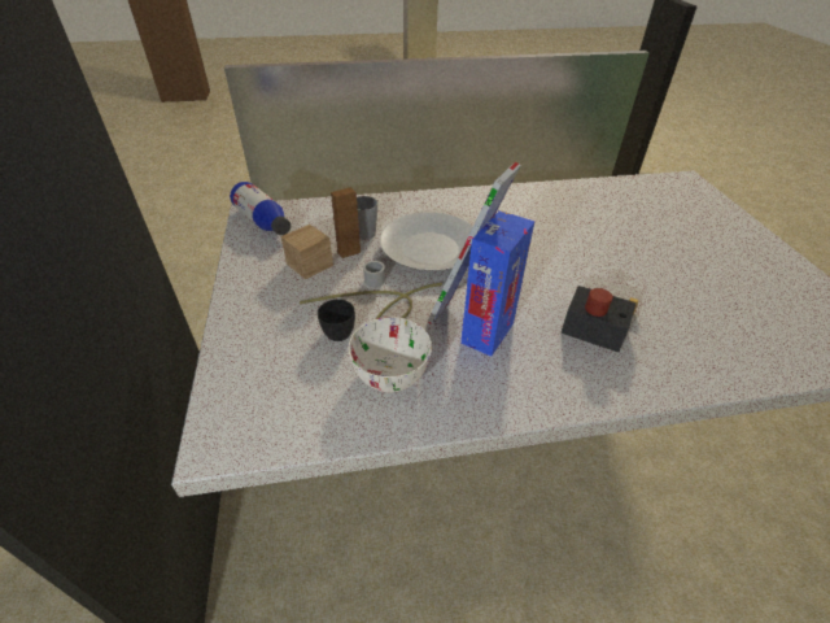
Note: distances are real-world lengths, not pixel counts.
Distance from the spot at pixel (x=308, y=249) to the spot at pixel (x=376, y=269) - 108 mm
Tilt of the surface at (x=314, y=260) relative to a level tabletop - 90 degrees
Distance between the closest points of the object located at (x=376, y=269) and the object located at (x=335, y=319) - 81 mm
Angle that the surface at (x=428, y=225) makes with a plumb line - 61 degrees
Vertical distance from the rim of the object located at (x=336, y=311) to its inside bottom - 33 mm
